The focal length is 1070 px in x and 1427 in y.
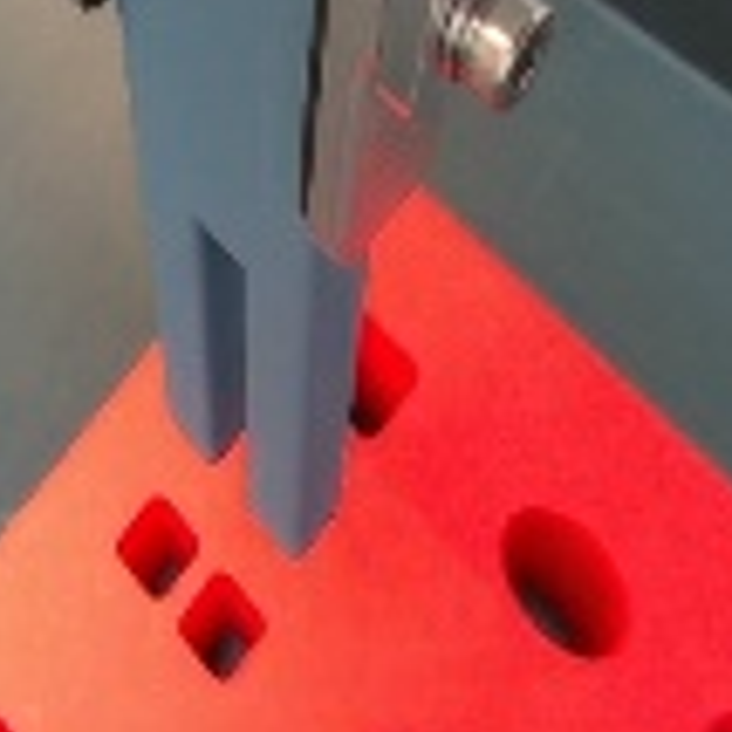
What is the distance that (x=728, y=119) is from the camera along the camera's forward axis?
42.0cm

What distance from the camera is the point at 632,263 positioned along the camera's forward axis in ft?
1.308

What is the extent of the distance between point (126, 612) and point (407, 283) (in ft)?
0.368

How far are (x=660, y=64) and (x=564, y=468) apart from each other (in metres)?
0.163

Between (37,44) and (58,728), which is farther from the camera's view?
(37,44)

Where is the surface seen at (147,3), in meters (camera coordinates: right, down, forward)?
(-0.031, -0.038, 0.145)

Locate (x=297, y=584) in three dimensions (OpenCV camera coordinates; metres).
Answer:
(-0.020, 0.045, 0.300)

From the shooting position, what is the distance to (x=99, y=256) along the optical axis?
0.383 meters

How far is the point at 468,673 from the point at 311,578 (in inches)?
1.79

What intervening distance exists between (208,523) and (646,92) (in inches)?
8.68

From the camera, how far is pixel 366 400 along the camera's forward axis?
364 mm

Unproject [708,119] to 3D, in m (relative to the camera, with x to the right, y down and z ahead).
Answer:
(0.125, -0.070, 0.420)

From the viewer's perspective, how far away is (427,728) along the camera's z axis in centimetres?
29.2

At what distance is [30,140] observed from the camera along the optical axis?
0.396m

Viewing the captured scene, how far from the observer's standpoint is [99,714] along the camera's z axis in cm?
28.5

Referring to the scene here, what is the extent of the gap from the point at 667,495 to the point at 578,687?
0.050m

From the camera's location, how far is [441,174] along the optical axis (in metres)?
0.404

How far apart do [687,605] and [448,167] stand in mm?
152

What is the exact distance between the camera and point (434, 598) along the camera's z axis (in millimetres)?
303
